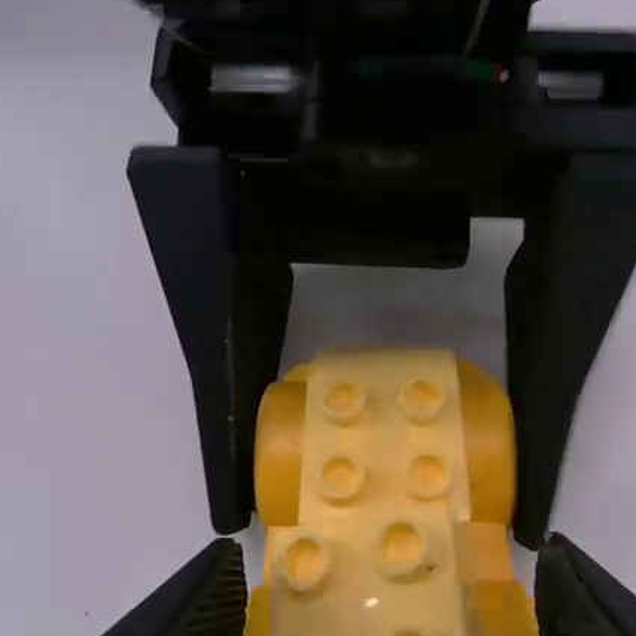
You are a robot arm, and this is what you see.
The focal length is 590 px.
[request] how much to nudge the hand left or right for the build seen at 376,617
[reply] Centering the tool tip on the build seen at 376,617 calls for a sideways translation of 2 millimetres to the left.
[request] What vertical correction in the tool frame aligns the tool tip with the build seen at 376,617?
[reply] In the end effector frame, the vertical misalignment between the approach axis and the build seen at 376,617 is 6 millimetres down.
